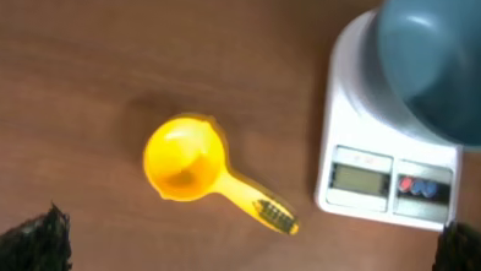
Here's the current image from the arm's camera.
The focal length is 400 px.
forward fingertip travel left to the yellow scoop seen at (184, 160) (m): 0.20
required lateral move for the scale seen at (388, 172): right
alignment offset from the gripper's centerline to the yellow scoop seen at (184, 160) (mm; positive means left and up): (+63, -118)
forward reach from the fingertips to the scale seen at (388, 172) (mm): 248
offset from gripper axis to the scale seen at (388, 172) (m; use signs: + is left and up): (-0.13, -0.16)
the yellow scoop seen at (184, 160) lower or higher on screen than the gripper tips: higher
